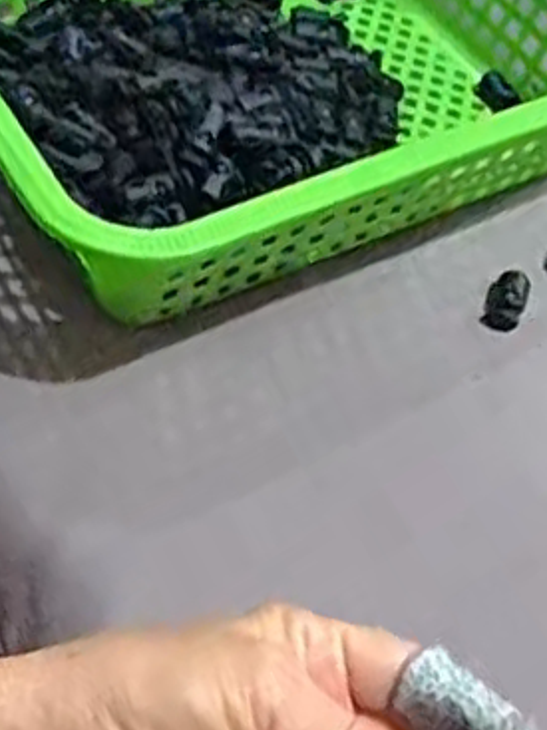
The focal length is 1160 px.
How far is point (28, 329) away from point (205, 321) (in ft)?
0.226

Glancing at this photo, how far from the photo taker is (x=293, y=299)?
0.470 metres

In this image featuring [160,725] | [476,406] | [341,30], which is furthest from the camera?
[341,30]

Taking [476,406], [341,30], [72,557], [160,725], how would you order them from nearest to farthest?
1. [160,725]
2. [72,557]
3. [476,406]
4. [341,30]

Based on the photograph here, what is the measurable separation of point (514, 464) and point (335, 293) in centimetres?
10.0

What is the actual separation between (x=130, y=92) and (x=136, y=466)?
16.8 centimetres

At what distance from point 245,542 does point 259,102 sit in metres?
0.203

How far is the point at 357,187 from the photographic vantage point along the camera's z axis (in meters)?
0.405

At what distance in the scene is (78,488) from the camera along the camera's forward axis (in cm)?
40.2

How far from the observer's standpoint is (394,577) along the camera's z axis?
0.413m

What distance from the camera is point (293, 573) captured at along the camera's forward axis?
1.352 ft

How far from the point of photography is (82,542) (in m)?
0.398

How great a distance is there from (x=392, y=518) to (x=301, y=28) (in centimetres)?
25.7

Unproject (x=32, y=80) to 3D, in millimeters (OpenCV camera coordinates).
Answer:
(-103, -122, 489)

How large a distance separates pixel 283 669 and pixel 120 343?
17.3 cm

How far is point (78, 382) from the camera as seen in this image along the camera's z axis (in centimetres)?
42.8

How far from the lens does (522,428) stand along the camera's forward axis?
447 millimetres

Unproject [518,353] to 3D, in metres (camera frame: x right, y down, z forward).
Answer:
(0.099, -0.005, 0.469)

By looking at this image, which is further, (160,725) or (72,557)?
(72,557)

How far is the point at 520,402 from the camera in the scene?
45.3cm

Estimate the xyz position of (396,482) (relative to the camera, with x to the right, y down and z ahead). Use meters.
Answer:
(0.045, 0.042, 0.428)

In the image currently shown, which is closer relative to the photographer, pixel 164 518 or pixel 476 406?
pixel 164 518

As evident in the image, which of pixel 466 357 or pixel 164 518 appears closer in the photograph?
pixel 164 518
